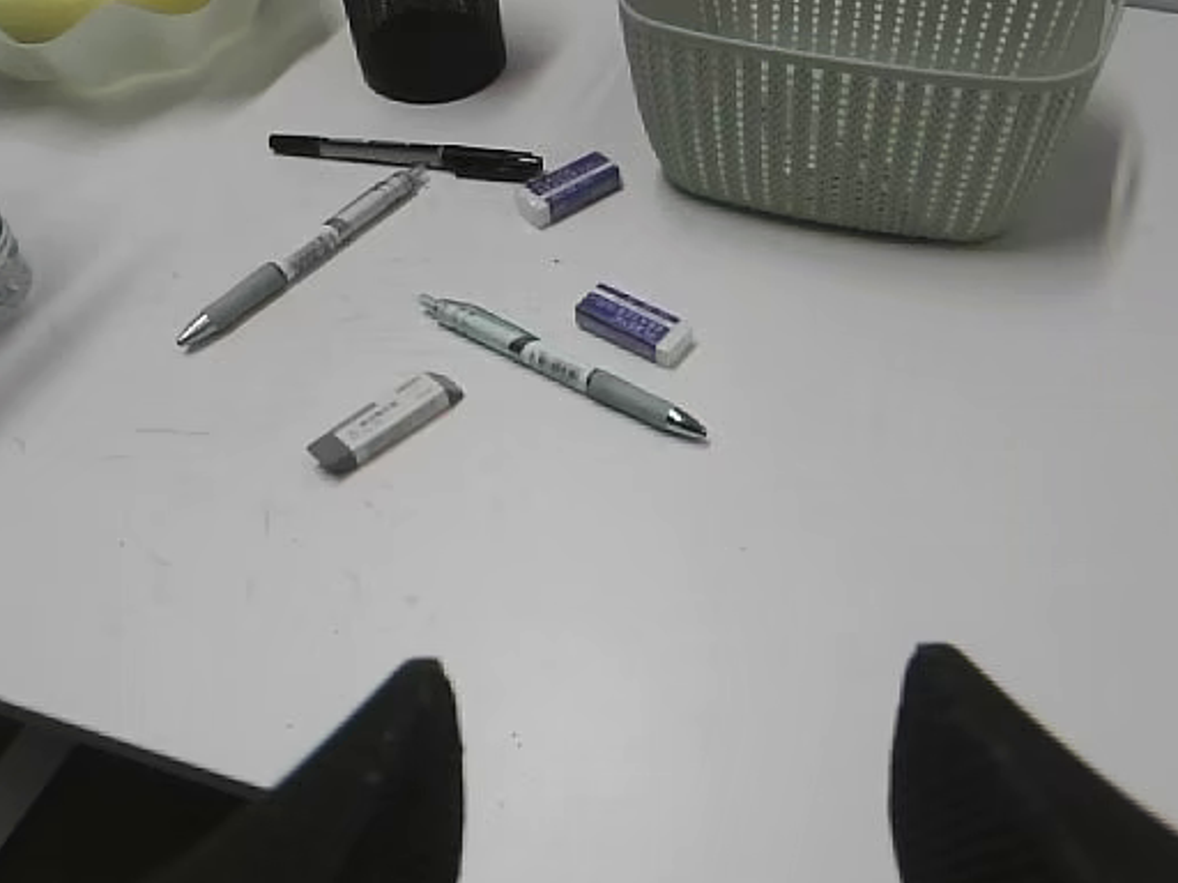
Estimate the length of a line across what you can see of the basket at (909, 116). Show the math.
Real span ≈ 18.3 cm
Edge pixels: (643, 118), (1073, 118)
Span in the image = 1073 − 643 = 430 px
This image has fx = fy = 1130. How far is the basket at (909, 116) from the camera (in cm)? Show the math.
Depth = focal length × real span ÷ span in the image = 1130 × 18.3 ÷ 430 = 48.1 cm
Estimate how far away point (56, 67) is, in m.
0.575
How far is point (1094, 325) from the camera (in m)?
0.477
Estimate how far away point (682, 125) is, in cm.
49.8
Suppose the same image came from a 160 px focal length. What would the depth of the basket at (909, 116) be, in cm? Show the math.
Depth = focal length × real span ÷ span in the image = 160 × 18.3 ÷ 430 = 6.8 cm
